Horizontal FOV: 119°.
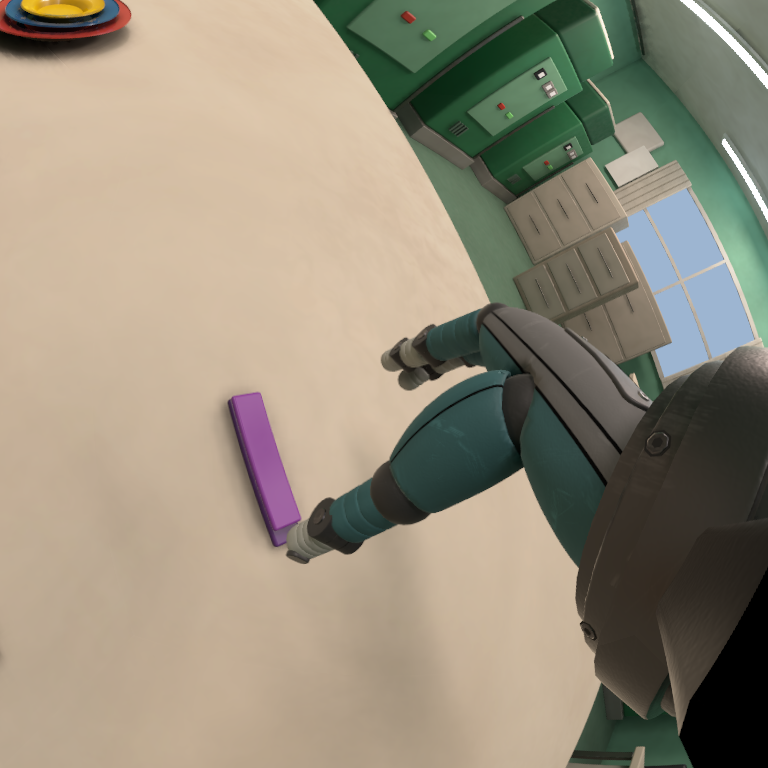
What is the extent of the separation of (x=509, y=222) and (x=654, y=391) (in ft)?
10.30

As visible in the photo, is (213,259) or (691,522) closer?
(691,522)

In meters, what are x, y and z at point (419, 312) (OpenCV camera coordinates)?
(0.038, -0.076, 0.388)

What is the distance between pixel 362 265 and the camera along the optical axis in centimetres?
34.5

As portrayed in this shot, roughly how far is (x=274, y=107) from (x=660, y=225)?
561.4 centimetres

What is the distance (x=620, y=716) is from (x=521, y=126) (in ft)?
20.28

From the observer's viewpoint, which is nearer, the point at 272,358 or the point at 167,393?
the point at 167,393

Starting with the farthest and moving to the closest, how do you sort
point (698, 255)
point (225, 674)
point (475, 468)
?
point (698, 255)
point (225, 674)
point (475, 468)

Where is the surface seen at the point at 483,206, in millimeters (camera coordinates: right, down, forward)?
(1092, -1948, 3658)

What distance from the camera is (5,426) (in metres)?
0.11

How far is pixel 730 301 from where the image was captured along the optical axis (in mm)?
3360

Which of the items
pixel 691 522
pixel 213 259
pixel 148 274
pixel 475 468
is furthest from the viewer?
pixel 213 259

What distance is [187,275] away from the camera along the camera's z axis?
209 millimetres

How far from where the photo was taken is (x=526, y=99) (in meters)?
2.64

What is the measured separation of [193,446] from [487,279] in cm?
291.1

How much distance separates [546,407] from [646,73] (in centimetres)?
699.2

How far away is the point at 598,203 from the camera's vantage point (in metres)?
3.56

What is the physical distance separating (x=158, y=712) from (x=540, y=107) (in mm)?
4379

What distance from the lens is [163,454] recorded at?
6.59 inches

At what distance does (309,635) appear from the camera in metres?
0.18

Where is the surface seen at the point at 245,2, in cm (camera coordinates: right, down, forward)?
(-26.1, -72.0, 39.6)

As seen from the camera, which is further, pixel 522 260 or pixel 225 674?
pixel 522 260

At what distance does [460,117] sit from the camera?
9.207 ft
